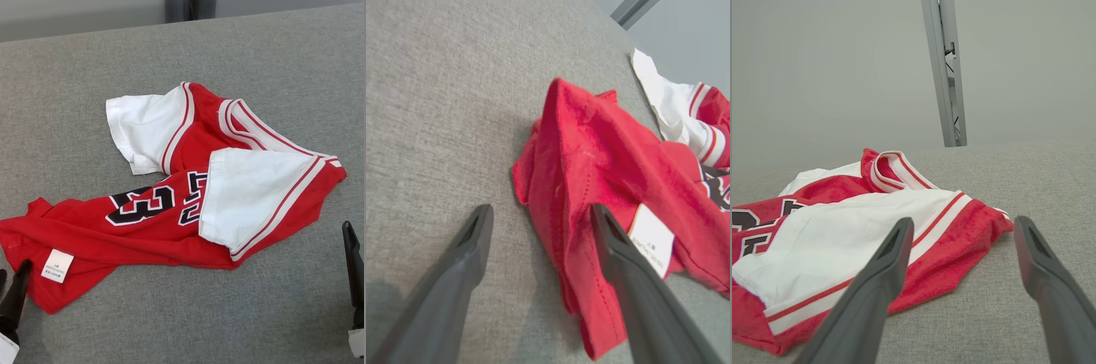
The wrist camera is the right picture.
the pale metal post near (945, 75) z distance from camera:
60.1 centimetres
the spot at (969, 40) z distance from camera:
55.0 centimetres
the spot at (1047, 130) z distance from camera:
60.5 centimetres
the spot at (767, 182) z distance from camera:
42.1 centimetres
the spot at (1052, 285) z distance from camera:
6.4 centimetres
